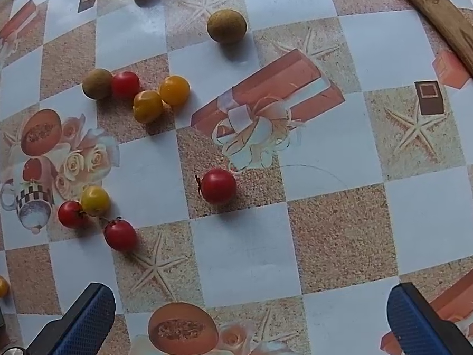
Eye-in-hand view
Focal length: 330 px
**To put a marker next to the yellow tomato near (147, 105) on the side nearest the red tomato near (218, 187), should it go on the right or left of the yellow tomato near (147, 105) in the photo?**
right

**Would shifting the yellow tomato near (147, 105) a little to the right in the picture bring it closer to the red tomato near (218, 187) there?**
yes

